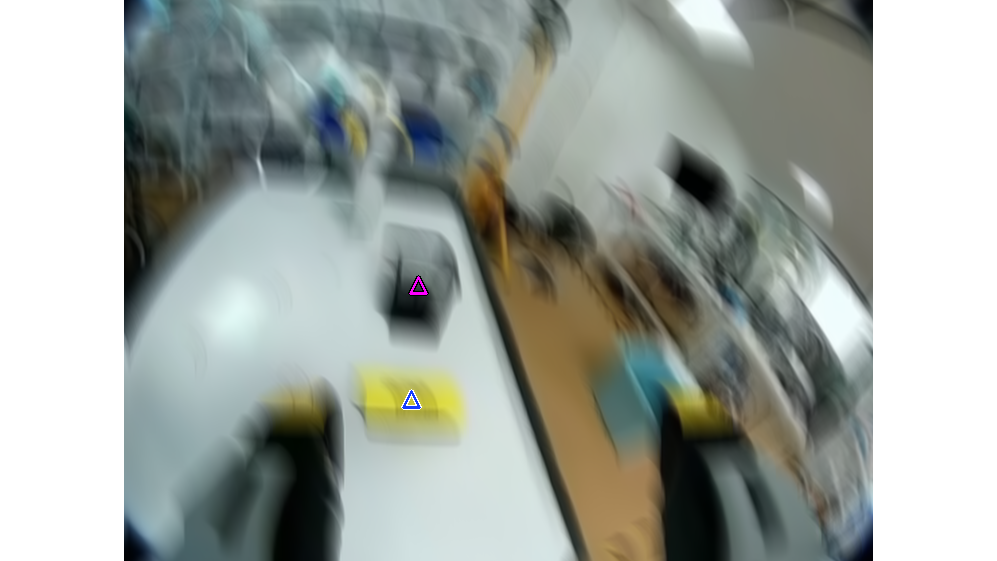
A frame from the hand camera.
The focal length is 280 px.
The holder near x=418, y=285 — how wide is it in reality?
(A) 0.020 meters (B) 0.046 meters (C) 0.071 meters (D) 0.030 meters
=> (C)
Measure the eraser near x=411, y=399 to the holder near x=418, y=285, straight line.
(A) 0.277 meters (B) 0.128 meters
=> (B)
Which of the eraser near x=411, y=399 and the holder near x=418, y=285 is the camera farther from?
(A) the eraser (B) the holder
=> (B)
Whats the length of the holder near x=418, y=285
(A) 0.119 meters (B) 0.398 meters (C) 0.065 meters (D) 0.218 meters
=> (A)
